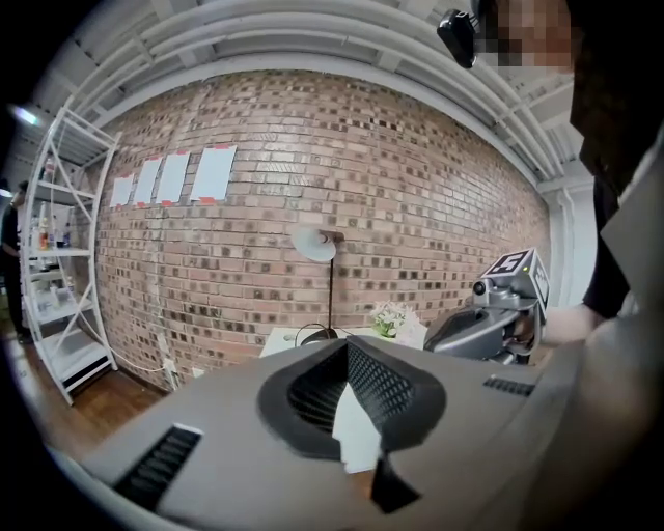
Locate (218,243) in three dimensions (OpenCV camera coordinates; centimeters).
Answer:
(-58.9, -7.4, 60.9)

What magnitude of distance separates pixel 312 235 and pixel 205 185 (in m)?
0.686

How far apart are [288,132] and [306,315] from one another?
0.935 metres

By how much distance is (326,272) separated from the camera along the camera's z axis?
0.719 meters

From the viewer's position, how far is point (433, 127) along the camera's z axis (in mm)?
836

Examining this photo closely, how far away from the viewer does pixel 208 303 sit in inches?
23.68

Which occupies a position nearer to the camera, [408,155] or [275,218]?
[275,218]

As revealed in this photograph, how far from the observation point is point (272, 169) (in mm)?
647

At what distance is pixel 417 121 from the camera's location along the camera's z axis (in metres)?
0.807

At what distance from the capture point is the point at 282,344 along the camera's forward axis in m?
0.540

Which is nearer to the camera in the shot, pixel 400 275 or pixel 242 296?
pixel 242 296

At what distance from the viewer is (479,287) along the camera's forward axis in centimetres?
16.2

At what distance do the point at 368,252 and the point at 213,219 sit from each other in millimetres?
771

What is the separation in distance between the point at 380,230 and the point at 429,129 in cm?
87.6

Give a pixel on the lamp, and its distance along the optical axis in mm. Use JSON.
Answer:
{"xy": [315, 246], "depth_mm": 459}

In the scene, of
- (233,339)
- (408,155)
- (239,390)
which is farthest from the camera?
(408,155)

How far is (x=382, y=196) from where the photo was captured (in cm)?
76.4

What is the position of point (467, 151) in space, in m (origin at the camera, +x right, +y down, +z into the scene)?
(0.980, -0.863, 0.911)
